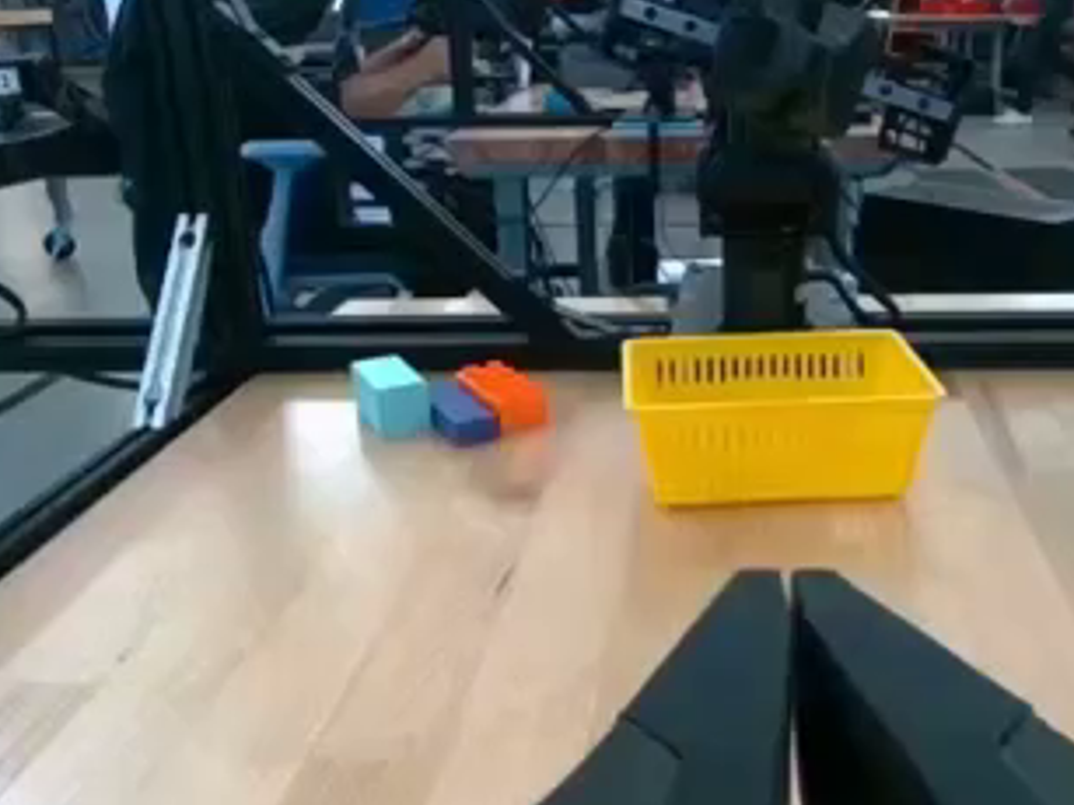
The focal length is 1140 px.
Toward the yellow tray at <778, 414>: must the orange-red block at <512, 397> shift left or right in the frame?
=> right
In this gripper camera view, is the yellow tray at <778, 414> too wide to fit between fingers that open to 7 cm?
=> yes
